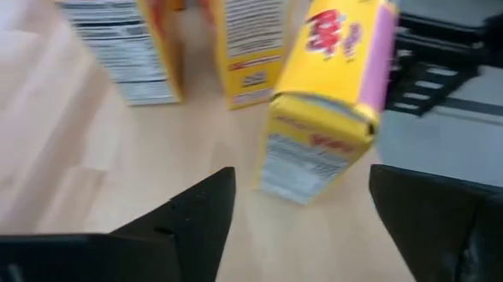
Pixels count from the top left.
> What's the left-right separation from the fingertips to the yellow box at pixel (245,0) (cm)? Just the number. Positive means right.
-2.6
> Depth to the yellow box at pixel (245,0), please. Give it in cm. Just the number.
14.2
> Point the gripper at the yellow box at pixel (245,0): going by the camera picture, up or down?
up
